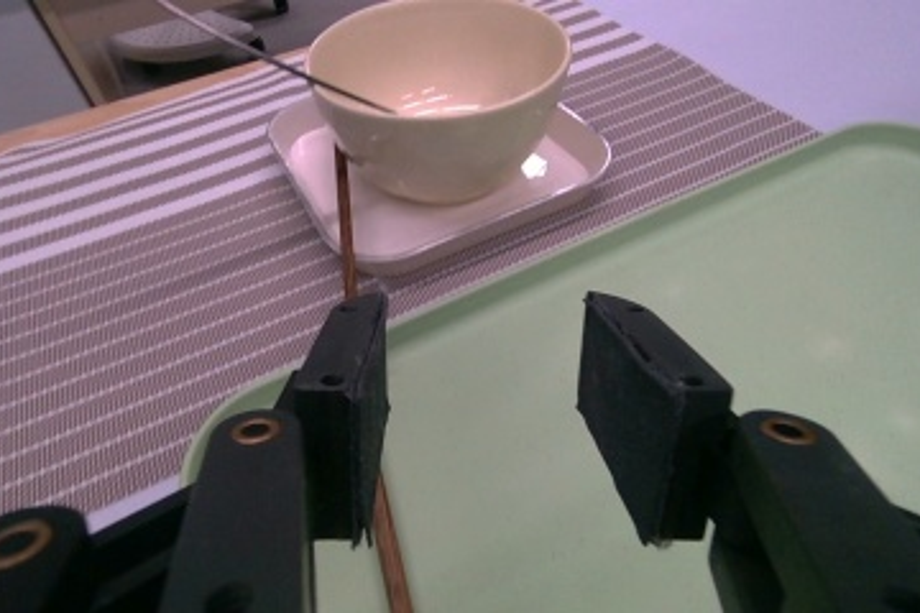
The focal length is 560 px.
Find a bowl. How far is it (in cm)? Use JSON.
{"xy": [458, 62], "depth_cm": 30.0}
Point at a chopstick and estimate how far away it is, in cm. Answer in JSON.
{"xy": [394, 581], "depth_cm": 16.6}
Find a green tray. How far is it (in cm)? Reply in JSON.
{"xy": [798, 264], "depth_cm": 23.9}
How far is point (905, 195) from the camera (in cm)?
26.3
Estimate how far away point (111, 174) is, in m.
0.32
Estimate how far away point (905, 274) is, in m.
0.23
